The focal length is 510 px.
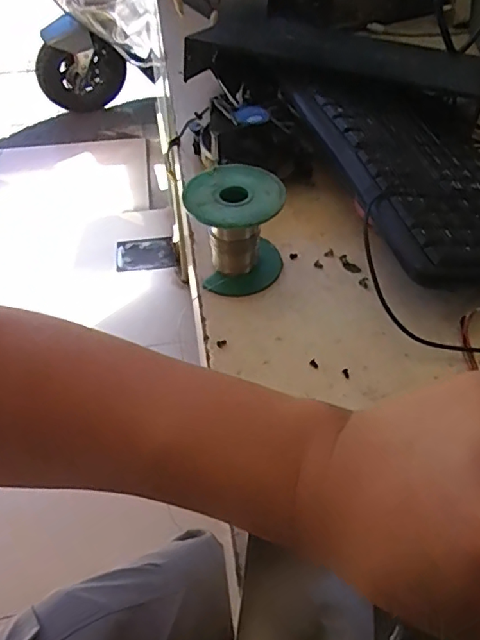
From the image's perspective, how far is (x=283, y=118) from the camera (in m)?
0.445

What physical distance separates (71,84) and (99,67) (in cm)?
13.2

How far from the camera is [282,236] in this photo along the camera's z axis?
41.1cm

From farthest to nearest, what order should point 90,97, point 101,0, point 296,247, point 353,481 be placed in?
point 90,97 → point 101,0 → point 296,247 → point 353,481

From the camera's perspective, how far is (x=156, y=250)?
1.488 metres

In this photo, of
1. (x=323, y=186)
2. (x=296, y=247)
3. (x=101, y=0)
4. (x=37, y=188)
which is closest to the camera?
(x=296, y=247)

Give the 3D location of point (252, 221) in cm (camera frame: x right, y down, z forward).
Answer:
(0.8, -6.3, 32.5)

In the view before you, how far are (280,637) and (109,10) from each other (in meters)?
1.816

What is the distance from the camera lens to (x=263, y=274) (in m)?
0.383

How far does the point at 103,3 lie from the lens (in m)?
1.585

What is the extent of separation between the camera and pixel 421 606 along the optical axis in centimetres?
14.6

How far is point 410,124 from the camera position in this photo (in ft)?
1.430

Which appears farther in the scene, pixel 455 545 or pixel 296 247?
pixel 296 247

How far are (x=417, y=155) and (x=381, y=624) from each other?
334 millimetres

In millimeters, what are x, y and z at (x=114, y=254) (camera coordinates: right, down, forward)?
(-368, -191, 1490)

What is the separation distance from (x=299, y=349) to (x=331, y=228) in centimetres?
13.5

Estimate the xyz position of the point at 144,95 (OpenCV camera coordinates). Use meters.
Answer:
(-0.379, -0.895, 2.023)

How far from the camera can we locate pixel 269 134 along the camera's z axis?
16.59 inches

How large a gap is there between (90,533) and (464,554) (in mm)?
1022

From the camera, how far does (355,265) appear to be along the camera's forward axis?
1.273 feet

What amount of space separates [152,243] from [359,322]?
1219mm

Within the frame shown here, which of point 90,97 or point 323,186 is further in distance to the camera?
point 90,97

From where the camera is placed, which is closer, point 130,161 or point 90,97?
point 130,161
